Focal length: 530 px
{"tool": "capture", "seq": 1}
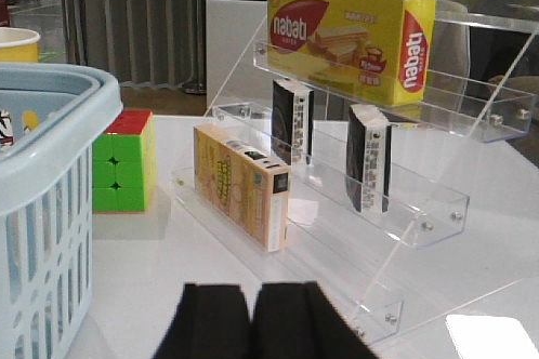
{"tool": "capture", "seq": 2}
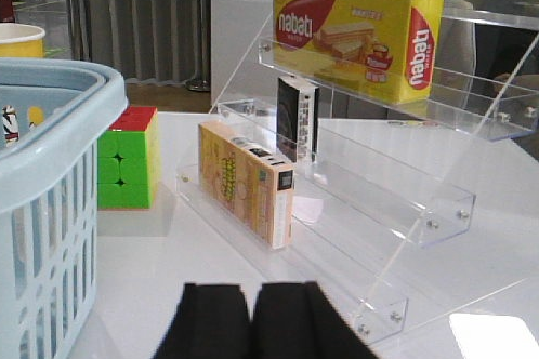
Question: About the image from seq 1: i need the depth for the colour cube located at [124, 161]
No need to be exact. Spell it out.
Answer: Five hundred fifty-seven millimetres.

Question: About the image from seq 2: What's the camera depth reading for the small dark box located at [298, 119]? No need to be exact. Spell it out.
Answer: Five hundred millimetres.

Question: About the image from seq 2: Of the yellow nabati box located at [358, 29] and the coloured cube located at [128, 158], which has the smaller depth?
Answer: The yellow nabati box.

